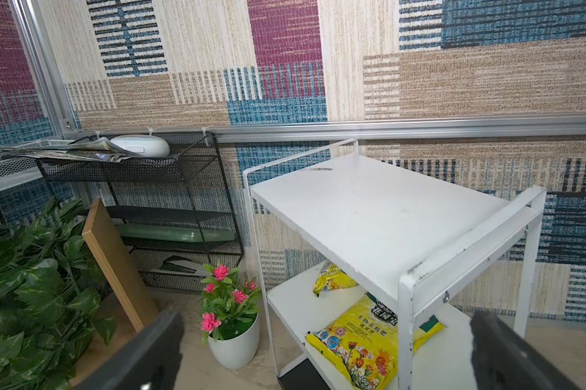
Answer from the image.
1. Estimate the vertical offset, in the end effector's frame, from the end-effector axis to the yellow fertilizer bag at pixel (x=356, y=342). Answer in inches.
down: 10.7 in
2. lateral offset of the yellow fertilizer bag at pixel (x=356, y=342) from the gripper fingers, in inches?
right: 1.4 in
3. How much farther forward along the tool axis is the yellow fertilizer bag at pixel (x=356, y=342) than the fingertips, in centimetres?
about 18.1 cm
